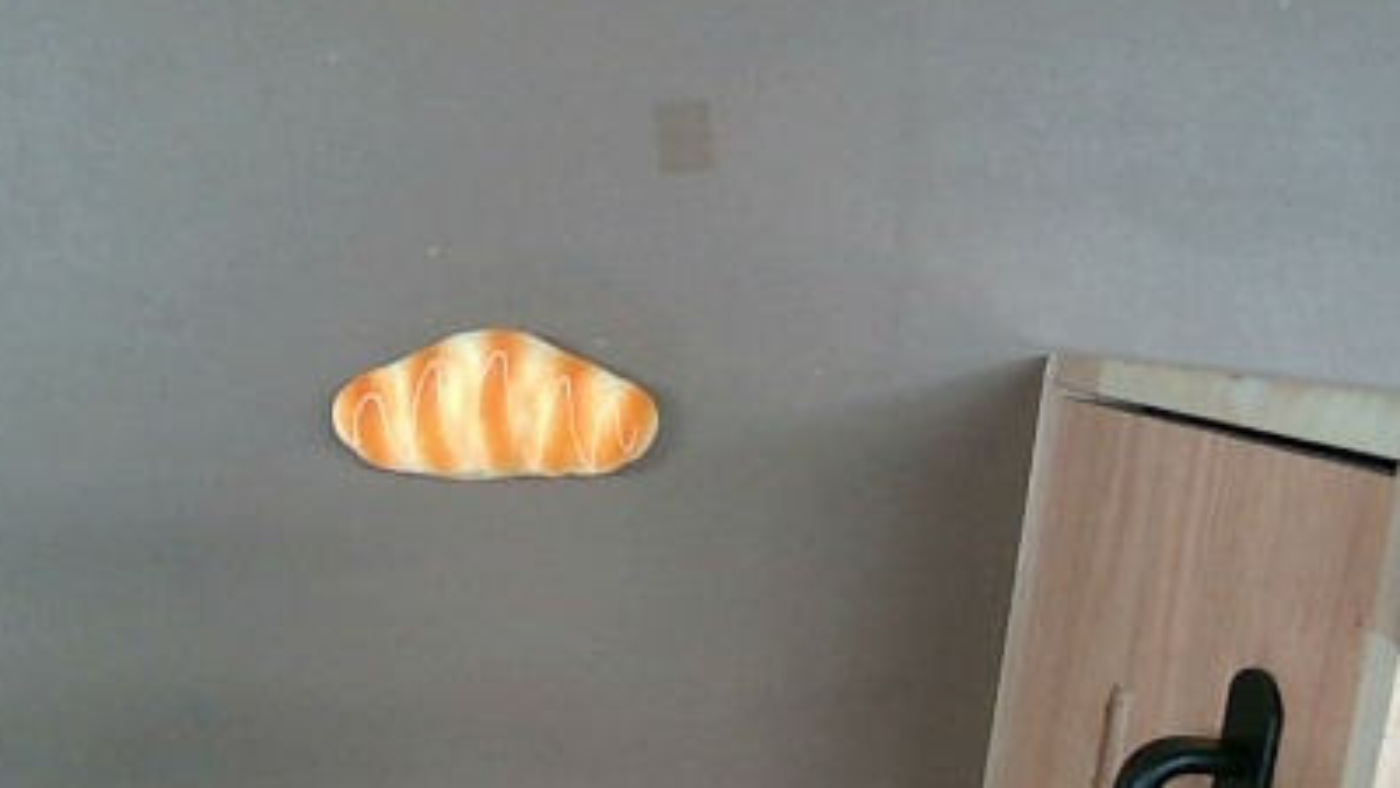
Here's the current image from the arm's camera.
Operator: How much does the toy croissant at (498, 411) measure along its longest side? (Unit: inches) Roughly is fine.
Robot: 5 in end to end.
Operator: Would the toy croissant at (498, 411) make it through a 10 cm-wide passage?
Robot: Yes
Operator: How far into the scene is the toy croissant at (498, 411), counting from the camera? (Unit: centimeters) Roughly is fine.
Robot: Its depth is about 56 cm.
